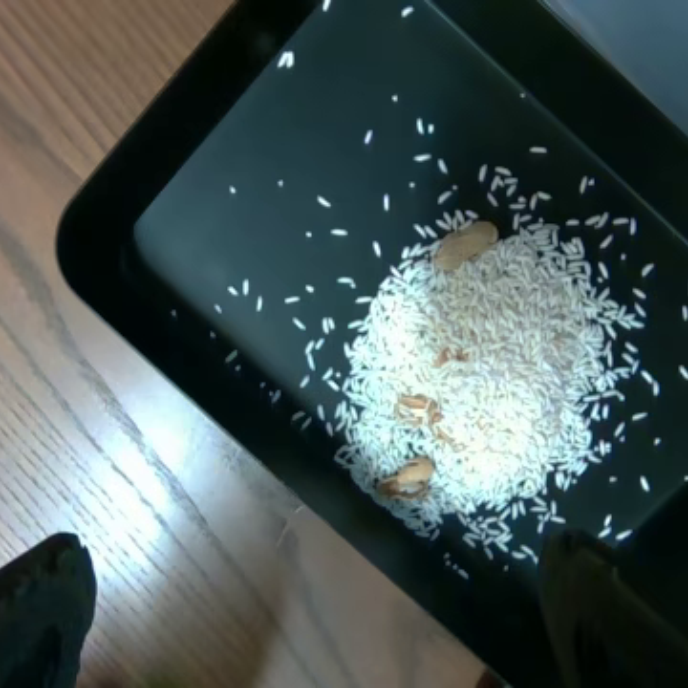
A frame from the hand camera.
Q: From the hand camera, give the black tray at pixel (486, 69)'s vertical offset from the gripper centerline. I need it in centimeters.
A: You need 6.2 centimeters up.
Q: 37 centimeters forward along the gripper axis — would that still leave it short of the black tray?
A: No
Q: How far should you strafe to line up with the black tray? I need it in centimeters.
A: Estimate: 7.1 centimeters right.
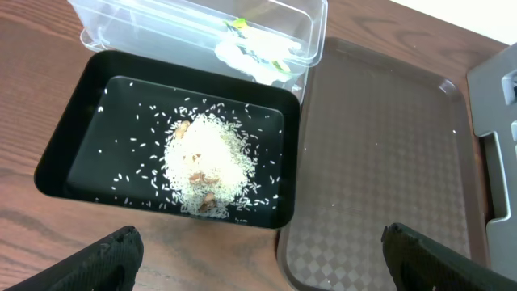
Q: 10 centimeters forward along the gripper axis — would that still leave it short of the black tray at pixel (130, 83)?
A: Yes
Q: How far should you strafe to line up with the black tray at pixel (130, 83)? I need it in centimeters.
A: Estimate: 17.8 centimeters left.
